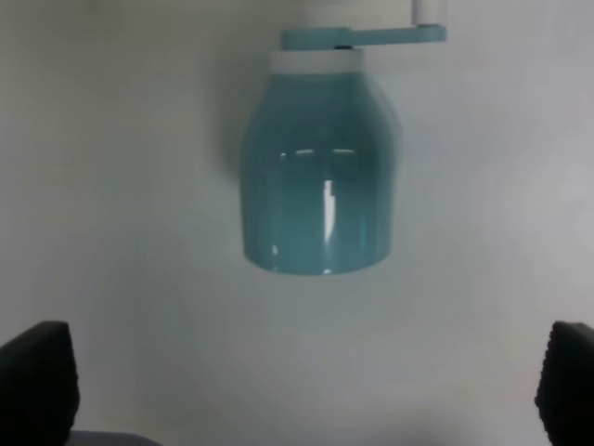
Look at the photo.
1. depth from camera for the spot at (320, 386)
Give it in cm. Just the number.
32.6
2. Compute the norm of the vector from the spot at (228, 45) to the spot at (322, 211). Give it in cm. Just the number.
11.8
3. Tell me the distance from the camera to the spot at (36, 305). Give it in cm. Just the number.
33.7
4. Range to the spot at (322, 211)? Give it in cm. Just the number.
20.5
5. Quick one: depth of the spot at (47, 28)? Give it in cm. Just the number.
28.7
